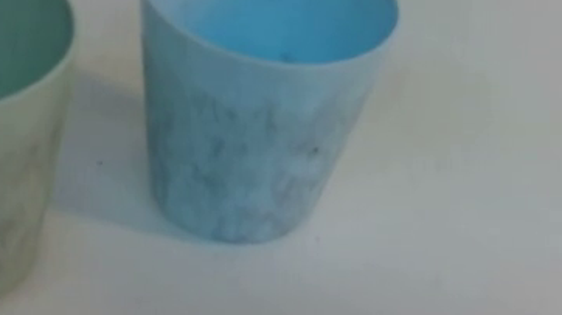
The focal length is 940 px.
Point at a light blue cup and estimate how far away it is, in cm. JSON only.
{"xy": [269, 22], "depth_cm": 32.5}
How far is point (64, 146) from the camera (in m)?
0.340
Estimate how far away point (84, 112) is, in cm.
35.6
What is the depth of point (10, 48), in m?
0.272
